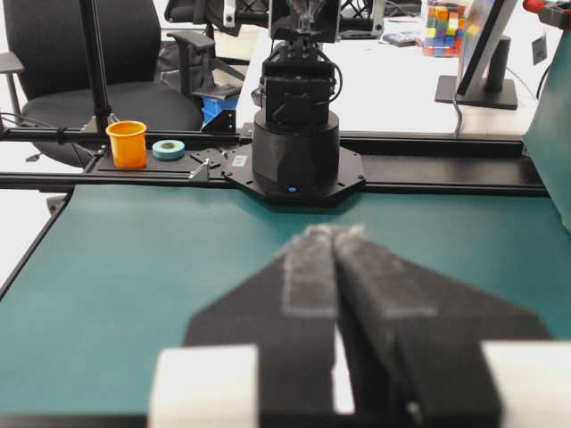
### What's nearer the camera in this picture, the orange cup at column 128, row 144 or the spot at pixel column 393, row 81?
The orange cup at column 128, row 144

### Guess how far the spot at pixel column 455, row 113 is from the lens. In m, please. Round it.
1.10 metres

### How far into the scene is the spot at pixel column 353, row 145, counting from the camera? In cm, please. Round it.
93 centimetres

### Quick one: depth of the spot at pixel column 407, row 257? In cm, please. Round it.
68 centimetres

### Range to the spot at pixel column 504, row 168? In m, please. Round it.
0.89 metres

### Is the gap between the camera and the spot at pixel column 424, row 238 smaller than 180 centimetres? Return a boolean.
True

